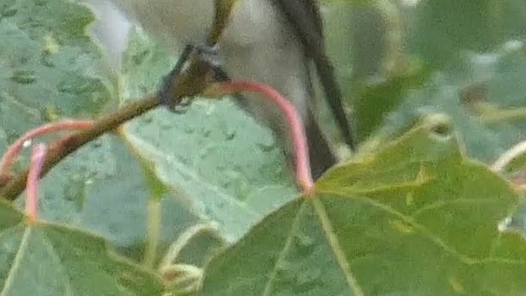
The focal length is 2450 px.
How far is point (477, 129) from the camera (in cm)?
65.6
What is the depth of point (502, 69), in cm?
68.1
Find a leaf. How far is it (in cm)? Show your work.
Position in the image: (206, 149)
Opposite edges: (124, 55), (266, 212)
Apparent span = √((266 - 124)² + (212 - 55)²) = 212 px
True span ≈ 4.8 cm
Depth = focal length × true span / apparent span = 2450 × 4.8 / 212 = 55.5 cm
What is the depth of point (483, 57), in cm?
71.3
